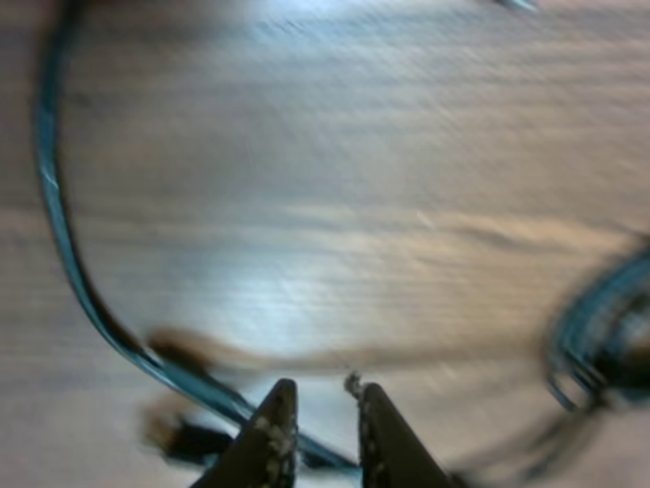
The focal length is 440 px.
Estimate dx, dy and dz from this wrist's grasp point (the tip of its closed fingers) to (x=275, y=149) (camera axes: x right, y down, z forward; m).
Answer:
(-0.016, -0.063, 0.042)

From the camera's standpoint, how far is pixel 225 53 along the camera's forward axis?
4.75 inches

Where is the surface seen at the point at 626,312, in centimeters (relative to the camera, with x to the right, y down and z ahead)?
(15.3, 3.5, 21.9)

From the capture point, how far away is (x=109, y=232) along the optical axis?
0.140 metres

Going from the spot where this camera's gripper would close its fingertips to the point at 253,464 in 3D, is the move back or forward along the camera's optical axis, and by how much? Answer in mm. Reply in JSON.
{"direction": "back", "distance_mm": 35}

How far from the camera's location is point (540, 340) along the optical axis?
21.6 cm

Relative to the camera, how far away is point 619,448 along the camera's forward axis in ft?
0.971

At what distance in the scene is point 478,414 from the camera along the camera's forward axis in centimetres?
23.8

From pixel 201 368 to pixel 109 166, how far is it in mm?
88

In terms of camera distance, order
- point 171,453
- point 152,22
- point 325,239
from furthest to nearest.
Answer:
point 171,453 > point 325,239 > point 152,22

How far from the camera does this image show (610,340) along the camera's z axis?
0.229m

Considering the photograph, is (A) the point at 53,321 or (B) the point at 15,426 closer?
(A) the point at 53,321

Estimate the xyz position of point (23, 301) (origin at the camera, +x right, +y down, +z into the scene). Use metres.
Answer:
(-0.100, 0.019, 0.147)

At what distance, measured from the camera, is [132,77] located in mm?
119

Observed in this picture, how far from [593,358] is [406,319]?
12.3 centimetres

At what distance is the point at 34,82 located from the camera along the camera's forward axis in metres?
0.115

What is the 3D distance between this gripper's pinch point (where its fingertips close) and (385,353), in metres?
0.105

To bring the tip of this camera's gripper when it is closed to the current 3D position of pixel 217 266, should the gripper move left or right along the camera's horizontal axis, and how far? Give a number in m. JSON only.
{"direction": "left", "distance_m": 0.038}

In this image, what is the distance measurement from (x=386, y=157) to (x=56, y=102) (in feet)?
0.319

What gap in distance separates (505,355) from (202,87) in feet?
0.602

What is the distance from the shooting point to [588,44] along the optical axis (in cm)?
14.1

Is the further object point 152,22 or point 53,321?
point 53,321

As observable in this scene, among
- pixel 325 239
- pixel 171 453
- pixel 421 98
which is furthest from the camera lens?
pixel 171 453

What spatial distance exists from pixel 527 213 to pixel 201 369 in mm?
144

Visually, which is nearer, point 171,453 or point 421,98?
point 421,98

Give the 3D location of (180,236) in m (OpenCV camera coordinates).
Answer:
(-0.048, -0.002, 0.146)

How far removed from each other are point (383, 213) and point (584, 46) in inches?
3.32
